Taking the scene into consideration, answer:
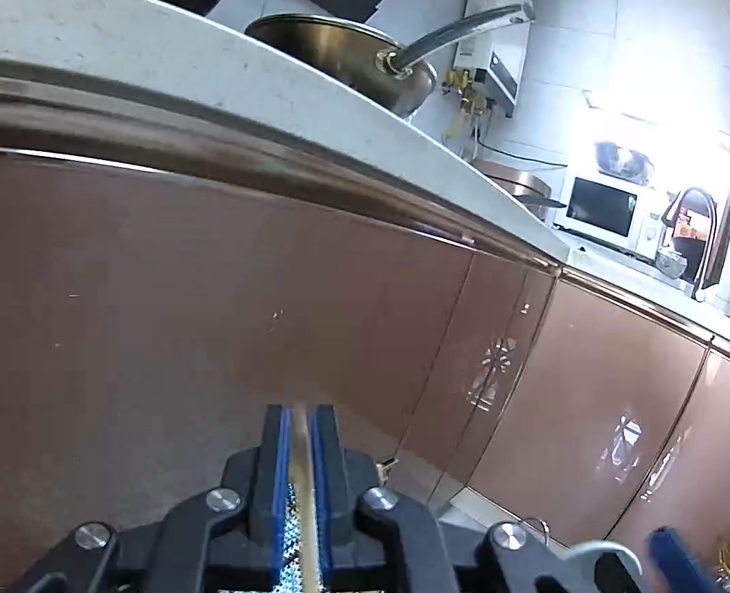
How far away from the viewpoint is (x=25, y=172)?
0.436 ft

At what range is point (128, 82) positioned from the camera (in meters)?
0.15

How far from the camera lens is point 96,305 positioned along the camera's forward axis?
0.18m

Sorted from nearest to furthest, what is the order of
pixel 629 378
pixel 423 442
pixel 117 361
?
pixel 117 361 → pixel 423 442 → pixel 629 378

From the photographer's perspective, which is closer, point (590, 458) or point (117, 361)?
point (117, 361)

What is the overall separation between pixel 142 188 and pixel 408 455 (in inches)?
22.00

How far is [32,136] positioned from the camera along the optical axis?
129 millimetres

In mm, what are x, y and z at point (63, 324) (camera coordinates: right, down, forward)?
(-149, 14, 171)

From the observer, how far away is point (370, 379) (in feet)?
1.41

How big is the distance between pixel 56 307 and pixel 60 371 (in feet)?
0.12

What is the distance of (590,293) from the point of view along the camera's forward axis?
952 millimetres

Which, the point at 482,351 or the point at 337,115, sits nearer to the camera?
the point at 337,115

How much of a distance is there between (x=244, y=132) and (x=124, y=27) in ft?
0.30

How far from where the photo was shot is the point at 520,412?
3.454 feet

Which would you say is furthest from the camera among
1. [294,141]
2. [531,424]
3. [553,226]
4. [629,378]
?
[553,226]

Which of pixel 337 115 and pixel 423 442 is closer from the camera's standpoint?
pixel 337 115

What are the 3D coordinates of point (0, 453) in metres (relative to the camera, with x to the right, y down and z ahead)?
(-0.196, 0.088, 0.155)

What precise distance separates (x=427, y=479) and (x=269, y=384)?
0.58m

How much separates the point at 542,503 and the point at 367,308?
96.9cm

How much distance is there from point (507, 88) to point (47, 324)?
64.15 inches

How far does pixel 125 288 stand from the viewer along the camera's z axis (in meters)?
0.19

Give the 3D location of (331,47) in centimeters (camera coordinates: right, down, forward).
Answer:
(-3.5, -35.0, 51.9)

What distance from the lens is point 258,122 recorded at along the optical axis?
21.7 cm
